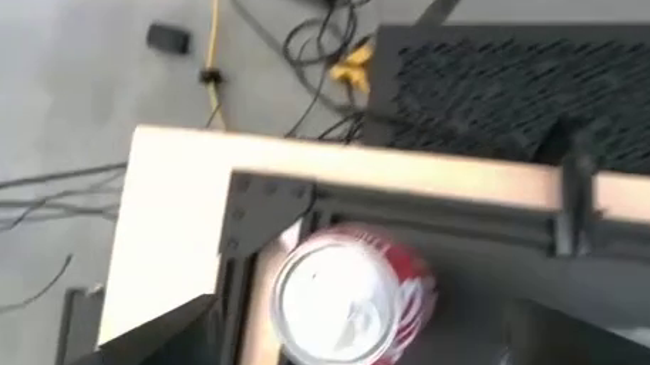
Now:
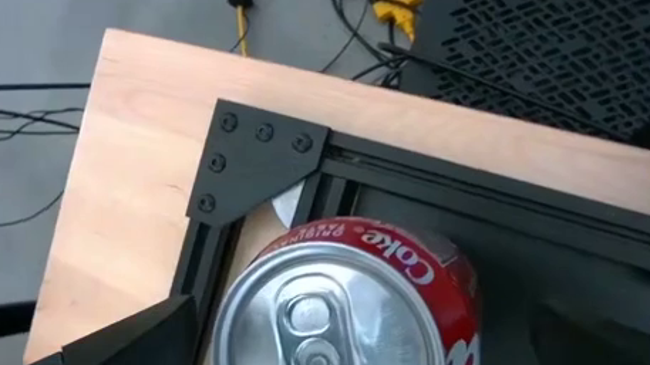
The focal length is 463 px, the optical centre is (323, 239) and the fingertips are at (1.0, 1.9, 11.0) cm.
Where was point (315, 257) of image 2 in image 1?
[322, 247]
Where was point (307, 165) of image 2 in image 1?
[302, 206]
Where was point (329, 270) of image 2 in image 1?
[331, 252]
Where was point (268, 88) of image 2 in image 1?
[268, 158]
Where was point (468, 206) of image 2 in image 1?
[417, 218]
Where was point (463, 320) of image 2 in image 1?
[409, 269]
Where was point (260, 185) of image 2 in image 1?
[270, 225]
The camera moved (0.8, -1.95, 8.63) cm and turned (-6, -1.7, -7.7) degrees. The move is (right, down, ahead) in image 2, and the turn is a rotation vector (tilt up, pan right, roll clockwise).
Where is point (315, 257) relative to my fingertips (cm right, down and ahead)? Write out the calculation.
Same point in image 1: (322, 247)
Lens distortion: small
Without the rotation = (322, 247) rotated by (6, 1.7, 7.7) degrees = (338, 199)
Shift in y = 199 − 257 = -58 px
Pixels from centre = 199 − 239 = -40 px
Depth = (focal length × move down − pixels from centre × move ahead) / shift = (463 × (-1.95) − (-40) × 8.63) / (-58) = (-902.85 − (-345.2)) / (-58) = -557.65 / (-58) = 9.6 cm
Right of the camera = (x − centre x) × depth / focal length = (315 − 323) × 9.6 / 463 = -0.2 cm
Down from the camera = (y − centre y) × depth / focal length = (257 − 239) × 9.6 / 463 = 0.4 cm
Offset = (right, down, depth) − fingertips = (-0.2, 0.4, 9.6) − (1.0, 1.9, 11.0) = (-1.2, -1.5, -1.4) cm
Between the fingers? no
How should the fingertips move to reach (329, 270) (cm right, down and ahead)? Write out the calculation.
Same point in image 1: (331, 252)
Lens distortion: small
Without the rotation = (331, 252) rotated by (6, 1.7, 7.7) degrees = (346, 205)
Shift in y = 205 − 270 = -65 px
Pixels from centre = 205 − 239 = -34 px
Depth = (focal length × move down − pixels from centre × move ahead) / shift = (463 × (-1.95) − (-34) × 8.63) / (-65) = (-902.85 − (-293.42)) / (-65) = -609.43 / (-65) = 9.4 cm
Right of the camera = (x − centre x) × depth / focal length = (329 − 323) × 9.4 / 463 = 0.1 cm
Down from the camera = (y − centre y) × depth / focal length = (270 − 239) × 9.4 / 463 = 0.6 cm
Offset = (right, down, depth) − fingertips = (0.1, 0.6, 9.4) − (1.0, 1.9, 11.0) = (-0.9, -1.3, -1.6) cm
Between the fingers? maybe
